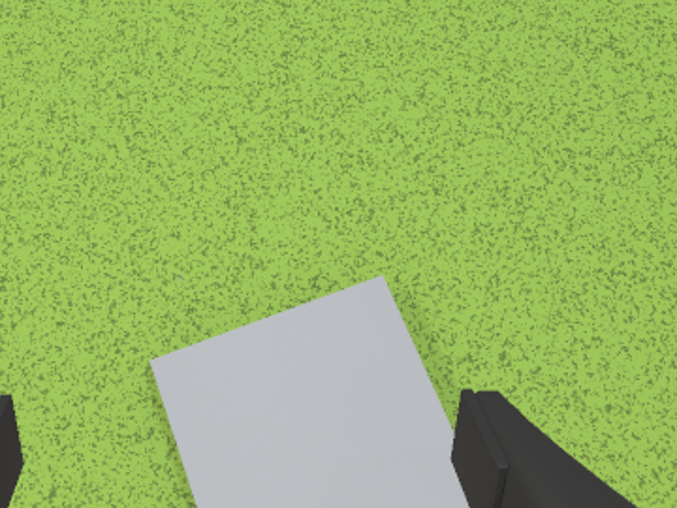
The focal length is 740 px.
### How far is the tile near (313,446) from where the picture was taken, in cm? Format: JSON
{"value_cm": 19.0}

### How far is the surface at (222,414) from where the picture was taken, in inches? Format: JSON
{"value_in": 7.5}

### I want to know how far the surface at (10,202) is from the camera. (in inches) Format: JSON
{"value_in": 8.5}

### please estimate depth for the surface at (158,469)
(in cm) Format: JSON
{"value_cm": 19.3}

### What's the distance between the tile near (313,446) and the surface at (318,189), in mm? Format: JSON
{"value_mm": 77}

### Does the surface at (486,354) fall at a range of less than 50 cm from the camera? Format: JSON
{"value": true}

